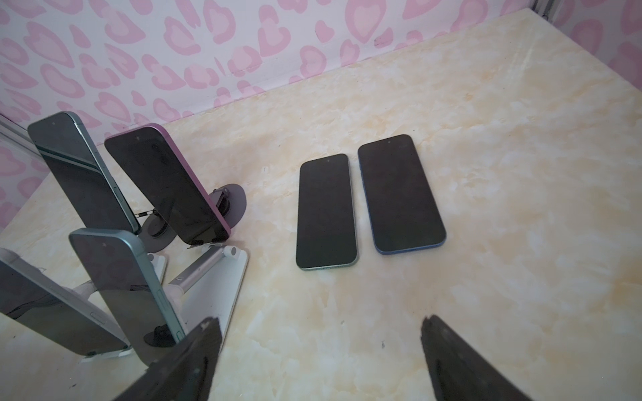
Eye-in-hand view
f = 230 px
**Question:** Suppose the blue-edged phone seen at [406, 223] and the purple phone seen at [143, 149] swapped positions. From the camera's view, which side of the blue-edged phone seen at [406, 223] would the purple phone seen at [143, 149] sit on, right or left?
**Answer:** Right.

**Question:** If the photo were mistakenly rotated 180 degrees and then flipped left-to-right, which side of centre would the purple phone seen at [143, 149] be on, left or right?
**Answer:** Left.

**Question:** In OpenGL-style texture coordinates with v = 0 at the bottom of the image, which has the greater v, the purple phone seen at [143, 149] or the blue-edged phone seen at [406, 223]?
**Answer:** The purple phone.

